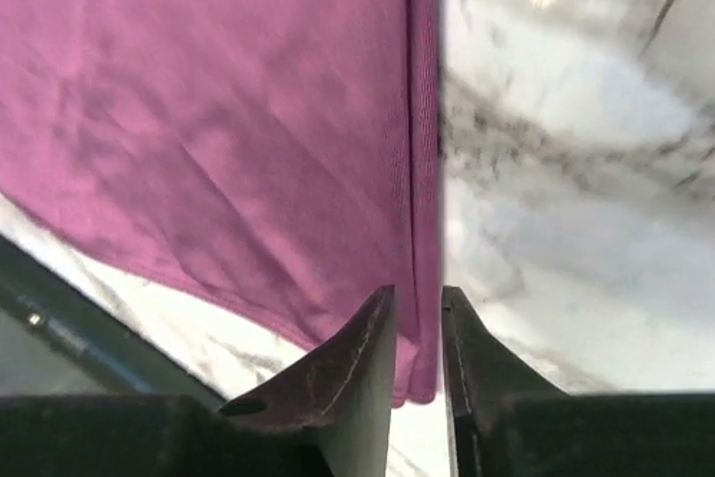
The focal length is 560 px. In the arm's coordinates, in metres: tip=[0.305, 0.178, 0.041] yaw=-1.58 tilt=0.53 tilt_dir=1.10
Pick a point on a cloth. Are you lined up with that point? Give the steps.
Cloth: pixel (209, 49)
Where the gripper would land: (464, 239)
Offset right in the image ≈ -0.085 m
Offset up in the image ≈ 0.046 m
Image right, in the arm's axes = (cos(yaw), sin(yaw)) = (cos(-1.58), sin(-1.58)) = (-0.009, -1.000)
Image up, in the arm's axes = (-sin(yaw), cos(yaw)) = (1.000, -0.009)
Move = offset right · image right + offset up · image up = -0.085 · (-0.009, -1.000) + 0.046 · (1.000, -0.009) = (0.047, 0.085) m
Target = tip + move = (0.305, 0.178) + (0.047, 0.085) = (0.352, 0.263) m
Distance to move = √(0.047² + 0.085²) = 0.097 m
Lined up (within 0.02 m)? 0.097 ≥ 0.02, so no
